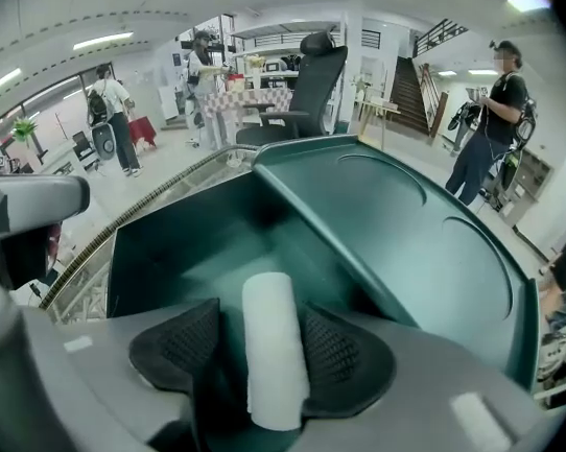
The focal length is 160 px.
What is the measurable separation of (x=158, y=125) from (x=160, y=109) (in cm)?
54.3

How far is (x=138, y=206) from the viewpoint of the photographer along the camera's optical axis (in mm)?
185

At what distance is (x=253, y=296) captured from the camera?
0.087m

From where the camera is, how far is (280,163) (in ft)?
0.423

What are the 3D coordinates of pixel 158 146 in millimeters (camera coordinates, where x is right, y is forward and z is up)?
(-2587, 2520, 1719)

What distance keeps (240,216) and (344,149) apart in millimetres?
130

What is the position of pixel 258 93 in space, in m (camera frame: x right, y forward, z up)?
(-0.191, 1.198, 1.229)

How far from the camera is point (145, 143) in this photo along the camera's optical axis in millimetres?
2263

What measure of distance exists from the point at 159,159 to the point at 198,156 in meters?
0.822

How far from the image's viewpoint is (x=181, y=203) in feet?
0.356

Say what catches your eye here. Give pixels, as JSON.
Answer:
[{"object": "white roll", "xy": [274, 353]}]

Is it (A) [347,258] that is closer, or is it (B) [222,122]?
(A) [347,258]

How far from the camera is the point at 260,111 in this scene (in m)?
1.060

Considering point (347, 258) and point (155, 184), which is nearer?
point (347, 258)

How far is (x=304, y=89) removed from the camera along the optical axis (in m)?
0.860

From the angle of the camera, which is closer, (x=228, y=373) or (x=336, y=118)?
(x=228, y=373)

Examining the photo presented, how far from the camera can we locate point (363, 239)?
81 mm

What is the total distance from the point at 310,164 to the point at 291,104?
1215mm
